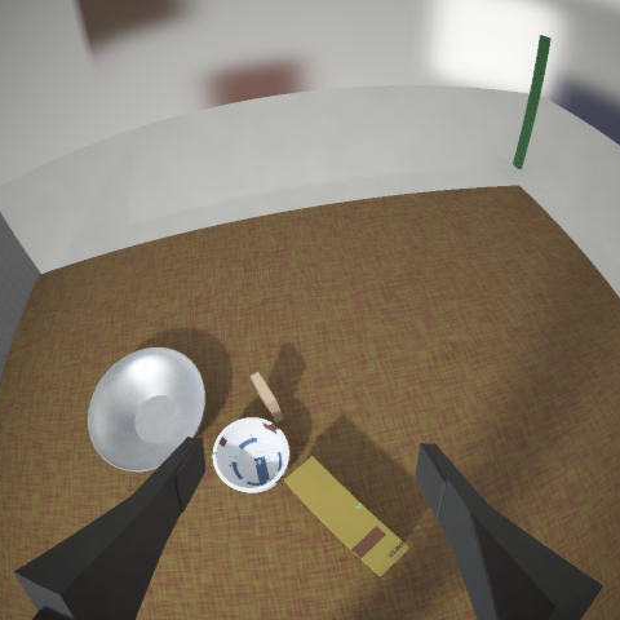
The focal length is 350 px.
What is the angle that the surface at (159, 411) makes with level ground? 0°.
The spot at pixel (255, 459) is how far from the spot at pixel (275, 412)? 0.080 m.
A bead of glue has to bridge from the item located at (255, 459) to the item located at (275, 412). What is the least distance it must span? 0.017 m.
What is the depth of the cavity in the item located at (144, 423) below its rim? 0.058 m.
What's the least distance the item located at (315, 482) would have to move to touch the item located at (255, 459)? 0.011 m.
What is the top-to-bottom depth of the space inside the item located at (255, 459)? 0.049 m.
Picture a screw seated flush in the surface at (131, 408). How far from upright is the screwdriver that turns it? 28°.
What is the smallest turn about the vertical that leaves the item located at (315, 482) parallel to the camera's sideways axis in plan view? 49°.
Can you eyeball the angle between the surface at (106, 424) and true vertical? 47°.
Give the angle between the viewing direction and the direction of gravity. 39°.
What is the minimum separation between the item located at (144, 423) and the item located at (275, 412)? 0.077 m.
